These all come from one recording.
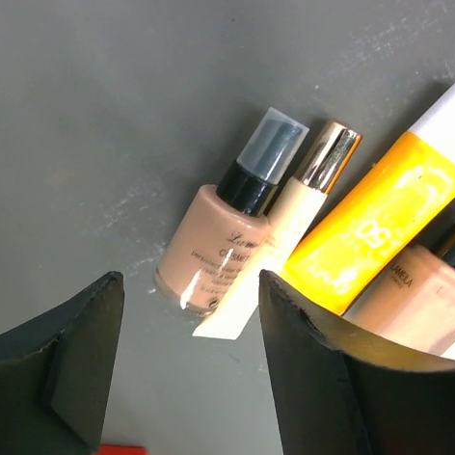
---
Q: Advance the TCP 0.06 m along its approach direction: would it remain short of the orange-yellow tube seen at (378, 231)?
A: no
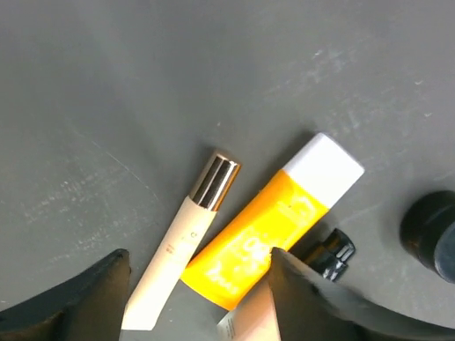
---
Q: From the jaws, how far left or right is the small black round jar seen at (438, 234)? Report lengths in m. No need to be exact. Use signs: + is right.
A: +0.13
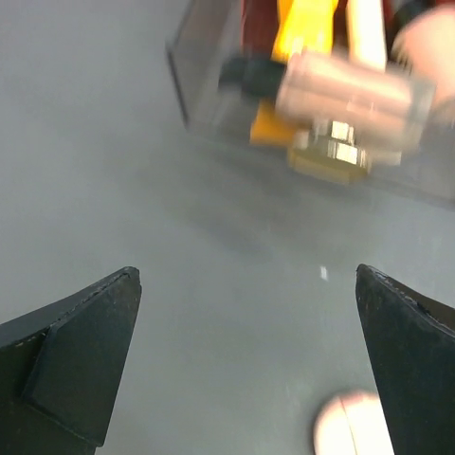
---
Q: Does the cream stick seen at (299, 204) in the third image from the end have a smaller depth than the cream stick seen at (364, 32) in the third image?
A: yes
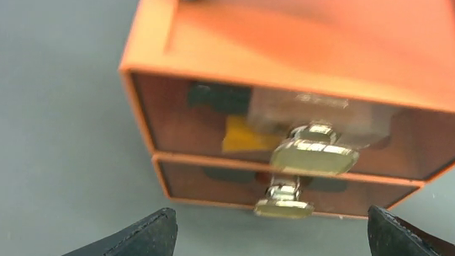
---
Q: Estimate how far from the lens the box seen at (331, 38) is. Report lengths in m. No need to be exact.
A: 0.14
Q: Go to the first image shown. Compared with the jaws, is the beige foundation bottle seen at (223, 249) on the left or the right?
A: right
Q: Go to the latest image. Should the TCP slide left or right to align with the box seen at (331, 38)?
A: right
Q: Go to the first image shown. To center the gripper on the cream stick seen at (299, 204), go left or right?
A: right
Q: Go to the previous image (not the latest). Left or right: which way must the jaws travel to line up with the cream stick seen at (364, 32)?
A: right
